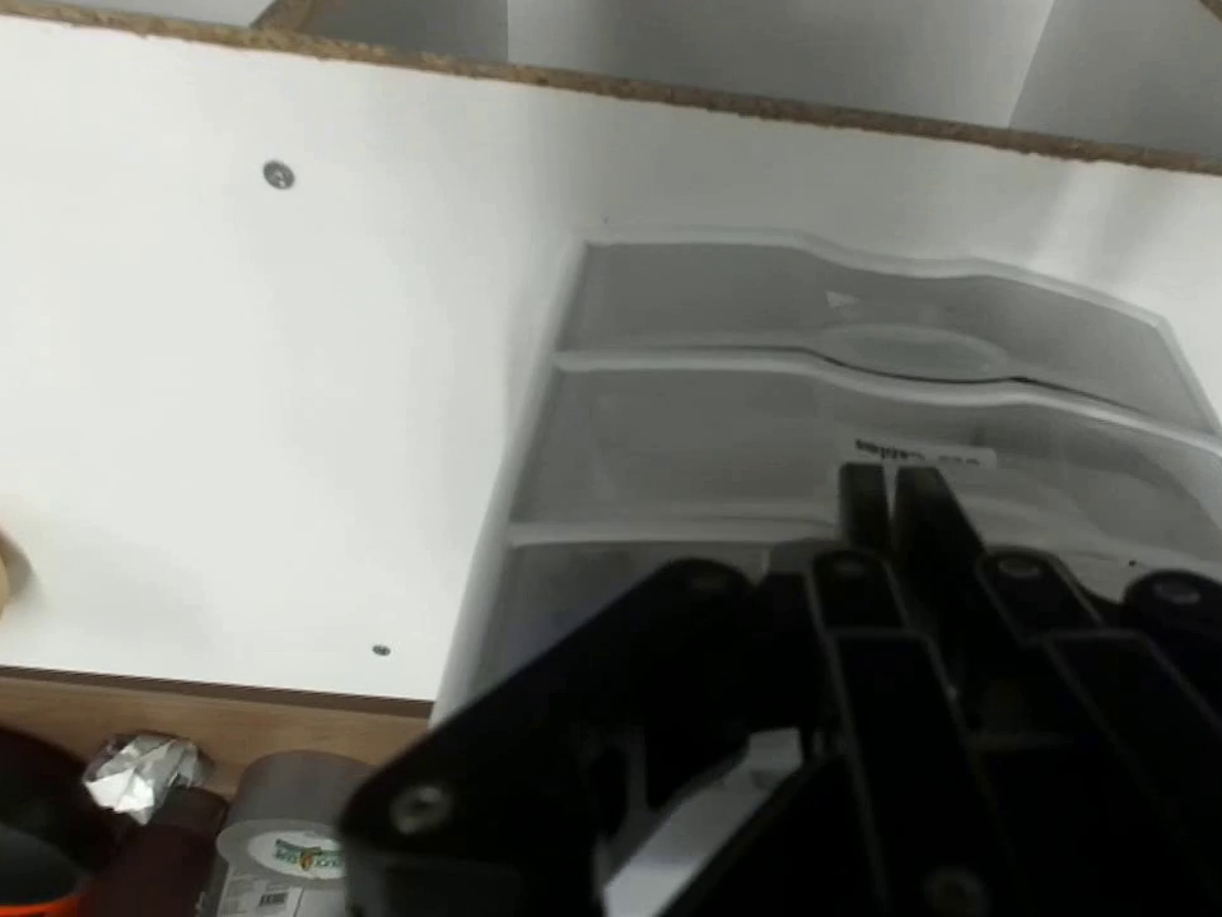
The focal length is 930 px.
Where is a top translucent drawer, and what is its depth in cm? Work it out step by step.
Position in the image: (992, 326)
Edges: (579, 281), (1178, 358)
Apparent span = sqrt((1178 - 579)^2 + (358 - 281)^2) = 604 px
Real span ≈ 15.8 cm
Distance = focal length * real span / apparent span = 930 * 15.8 / 604 = 24.3 cm
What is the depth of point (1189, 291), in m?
0.264
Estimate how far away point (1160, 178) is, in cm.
24.0
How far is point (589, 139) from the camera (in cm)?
23.4
